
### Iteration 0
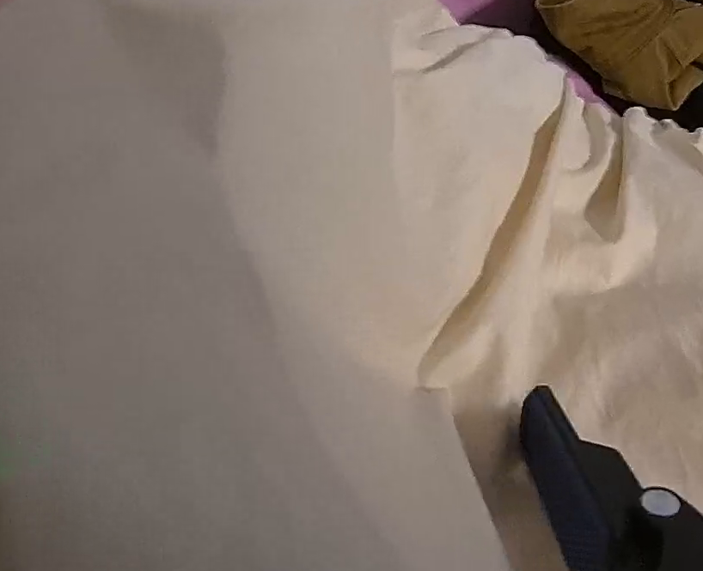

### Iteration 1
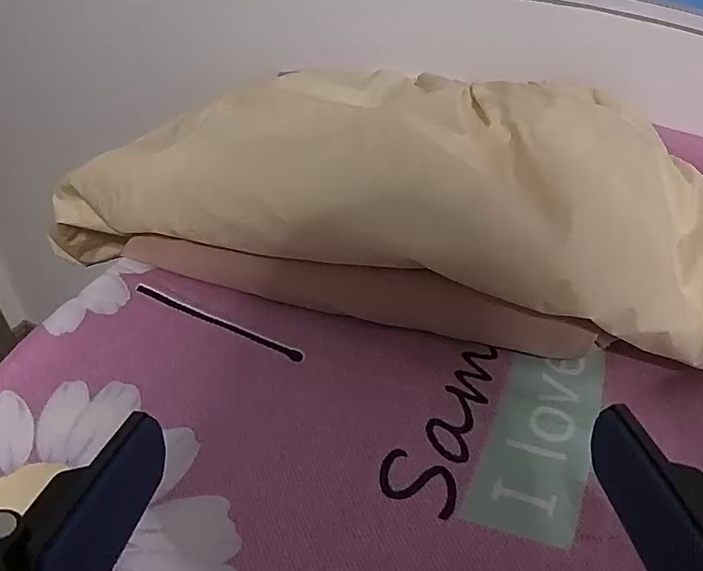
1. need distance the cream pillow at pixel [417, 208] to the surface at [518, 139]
It comes to 8.2 centimetres.
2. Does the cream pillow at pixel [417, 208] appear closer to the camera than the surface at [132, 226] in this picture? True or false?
true
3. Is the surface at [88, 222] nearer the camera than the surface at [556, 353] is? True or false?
false
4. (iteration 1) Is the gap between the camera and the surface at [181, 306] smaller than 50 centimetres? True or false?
true
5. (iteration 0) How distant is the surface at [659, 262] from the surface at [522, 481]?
About 8.5 centimetres, straight-line.
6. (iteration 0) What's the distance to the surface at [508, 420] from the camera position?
Looks like 10.4 centimetres.
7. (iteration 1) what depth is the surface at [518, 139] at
Roughly 28.7 centimetres.
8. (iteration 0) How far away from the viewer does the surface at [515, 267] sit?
Somewhere near 11.8 centimetres.
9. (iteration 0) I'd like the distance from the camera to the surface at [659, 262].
I'd say 13.9 centimetres.
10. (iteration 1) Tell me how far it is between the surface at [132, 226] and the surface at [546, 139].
roughly 28.3 centimetres
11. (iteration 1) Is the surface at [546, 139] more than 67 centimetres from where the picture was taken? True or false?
false
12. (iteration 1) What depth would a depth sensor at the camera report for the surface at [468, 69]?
About 44.0 centimetres from the camera.
